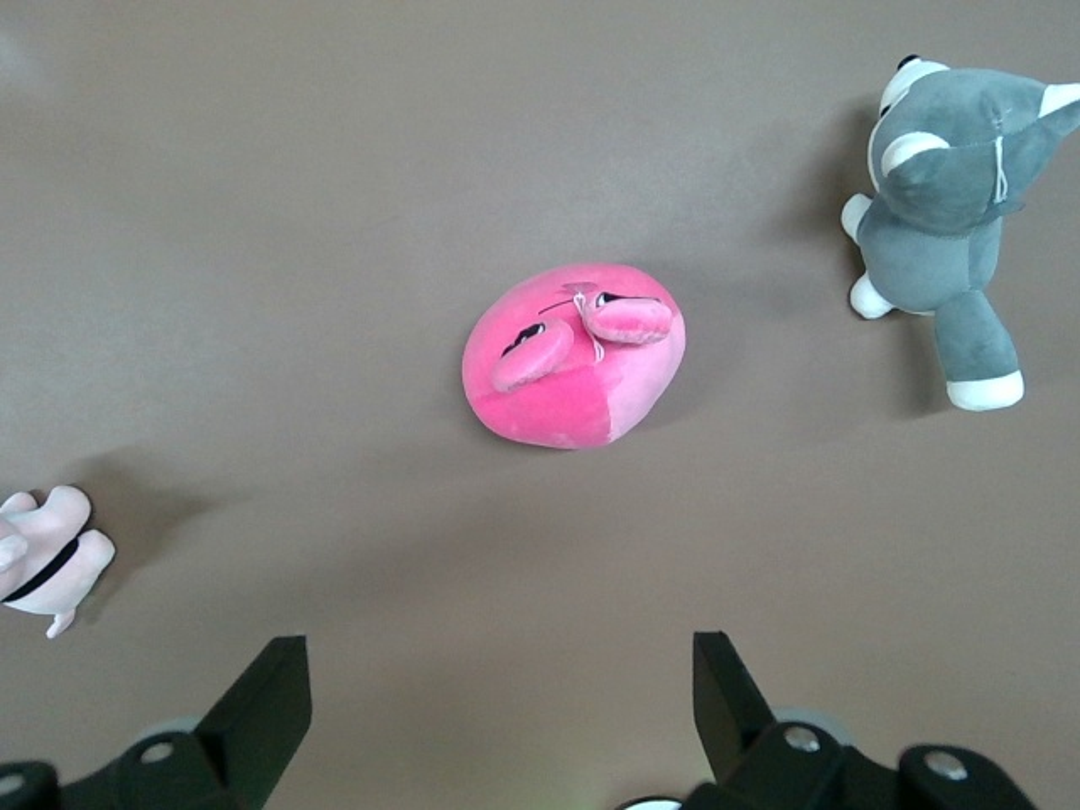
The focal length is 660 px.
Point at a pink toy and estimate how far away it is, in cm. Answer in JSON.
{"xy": [574, 363], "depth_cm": 46.1}
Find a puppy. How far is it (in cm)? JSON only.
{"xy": [44, 557], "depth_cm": 58.8}
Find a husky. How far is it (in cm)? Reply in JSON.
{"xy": [944, 221], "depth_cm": 47.9}
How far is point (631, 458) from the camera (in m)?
0.631
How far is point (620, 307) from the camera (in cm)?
42.5
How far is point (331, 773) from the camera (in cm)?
69.3
